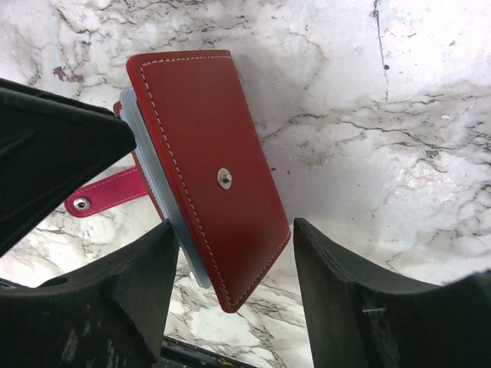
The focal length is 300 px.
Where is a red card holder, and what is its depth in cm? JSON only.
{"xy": [192, 100], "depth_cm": 12.2}
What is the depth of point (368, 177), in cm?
16.0
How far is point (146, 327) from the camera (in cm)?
9.9
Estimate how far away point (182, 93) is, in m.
0.118
